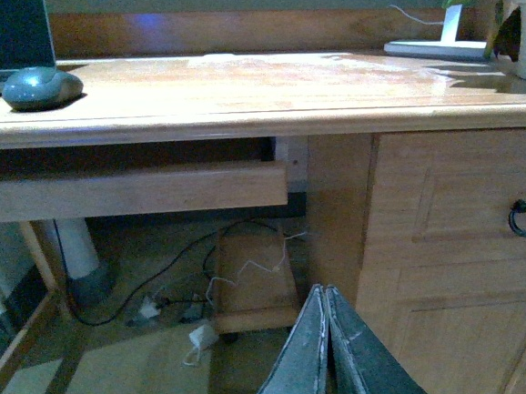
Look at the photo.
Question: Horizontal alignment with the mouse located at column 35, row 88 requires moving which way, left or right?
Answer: Going by the photo, left.

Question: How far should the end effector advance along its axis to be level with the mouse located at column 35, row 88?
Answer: Around 30.8 cm to go.

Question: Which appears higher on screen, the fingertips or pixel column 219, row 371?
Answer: The fingertips are higher in the picture.

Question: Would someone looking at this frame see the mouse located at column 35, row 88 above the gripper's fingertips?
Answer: Yes.

